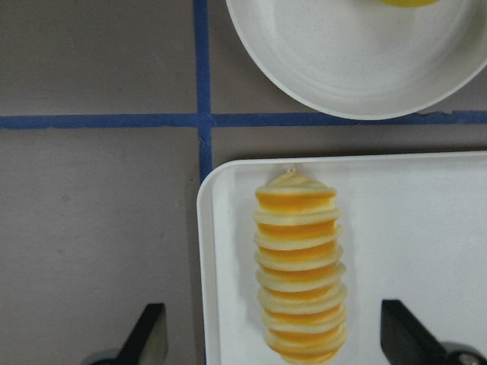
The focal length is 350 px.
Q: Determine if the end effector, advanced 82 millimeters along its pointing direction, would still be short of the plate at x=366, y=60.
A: yes
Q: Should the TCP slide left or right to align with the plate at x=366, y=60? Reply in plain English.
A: Easy: right.
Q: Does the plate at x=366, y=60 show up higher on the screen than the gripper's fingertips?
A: Yes.
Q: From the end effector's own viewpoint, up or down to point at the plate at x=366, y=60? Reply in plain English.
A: Shift up.
